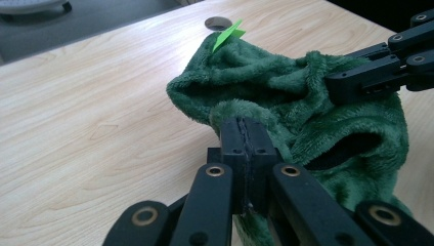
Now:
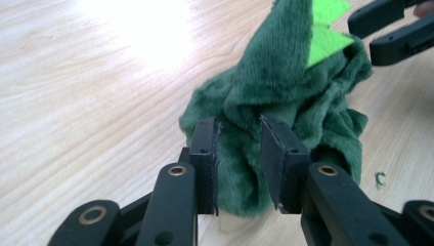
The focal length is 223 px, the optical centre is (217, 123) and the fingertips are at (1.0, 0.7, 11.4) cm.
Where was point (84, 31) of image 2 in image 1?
[149, 119]
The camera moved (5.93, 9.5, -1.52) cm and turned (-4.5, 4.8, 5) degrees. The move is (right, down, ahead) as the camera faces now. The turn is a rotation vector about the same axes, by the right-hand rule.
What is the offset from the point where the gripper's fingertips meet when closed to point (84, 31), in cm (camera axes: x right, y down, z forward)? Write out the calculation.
Same point in image 1: (149, 119)
Lens distortion: small
Without the rotation = (149, 119) rotated by (4.5, -4.8, -5) degrees = (127, 108)
Shift in y = 108 - 31 = 77 px
Pixels from centre = 108 - 123 = -15 px
Depth = (focal length * move down - pixels from centre * move ahead) / shift = (223 * 9.5 - (-15) * (-1.52)) / 77 = (2118.5 - 22.8) / 77 = 2095.7 / 77 = 27.2 cm
Right of the camera ≈ -16.3 cm
Down from the camera ≈ -11.4 cm
Offset = (right, down, depth) - fingertips = (-16.3, -11.4, 27.2) - (1.0, 0.7, 11.4) = (-17.3, -12.1, 15.8) cm
Between the fingers? no
